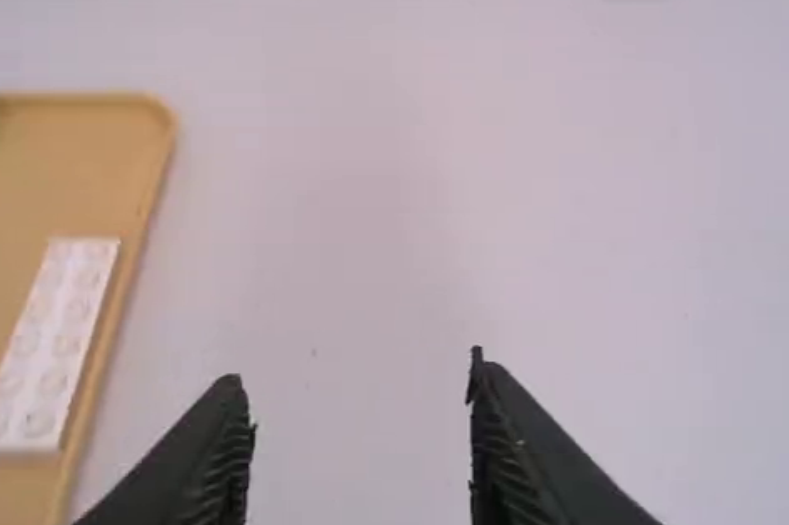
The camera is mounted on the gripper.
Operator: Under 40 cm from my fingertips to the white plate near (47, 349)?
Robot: Yes.
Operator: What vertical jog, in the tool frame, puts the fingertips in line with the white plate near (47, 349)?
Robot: 10.3 cm down.
